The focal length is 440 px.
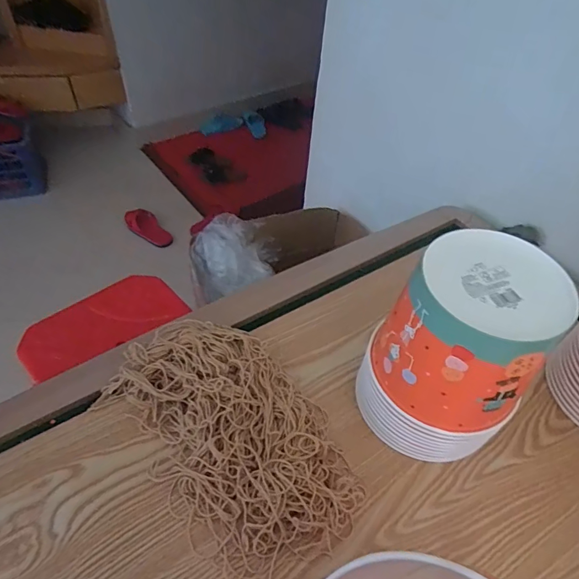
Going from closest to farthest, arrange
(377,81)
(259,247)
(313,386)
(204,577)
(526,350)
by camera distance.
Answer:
(526,350), (204,577), (313,386), (377,81), (259,247)

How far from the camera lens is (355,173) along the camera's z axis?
42.00 inches

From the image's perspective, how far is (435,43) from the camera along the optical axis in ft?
2.837

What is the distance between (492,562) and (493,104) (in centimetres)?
77.9

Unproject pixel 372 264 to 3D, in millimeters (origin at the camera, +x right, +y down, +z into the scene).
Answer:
(129, -37, 688)

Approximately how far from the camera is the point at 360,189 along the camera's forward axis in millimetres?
1073

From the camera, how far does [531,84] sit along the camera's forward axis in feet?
2.683

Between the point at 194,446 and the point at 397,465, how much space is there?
8.64 inches

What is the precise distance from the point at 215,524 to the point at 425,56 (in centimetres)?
88.5

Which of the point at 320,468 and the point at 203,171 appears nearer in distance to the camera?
the point at 320,468

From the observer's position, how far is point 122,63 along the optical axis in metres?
2.012

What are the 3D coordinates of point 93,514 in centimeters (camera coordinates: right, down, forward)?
(-19.5, 22.4, 41.0)

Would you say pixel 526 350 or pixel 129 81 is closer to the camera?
pixel 526 350

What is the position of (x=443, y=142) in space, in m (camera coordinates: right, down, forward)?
(0.321, -0.301, 0.952)

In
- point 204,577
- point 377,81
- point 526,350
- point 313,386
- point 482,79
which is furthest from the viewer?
point 377,81

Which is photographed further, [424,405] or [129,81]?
[129,81]

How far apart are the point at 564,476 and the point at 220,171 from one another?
6.475 feet

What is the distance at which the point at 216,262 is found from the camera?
0.916 meters

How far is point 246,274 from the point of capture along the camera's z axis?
954mm

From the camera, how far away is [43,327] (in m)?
0.797

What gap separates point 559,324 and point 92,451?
467 millimetres

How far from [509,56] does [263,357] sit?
0.712 m

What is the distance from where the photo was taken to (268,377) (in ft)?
1.599
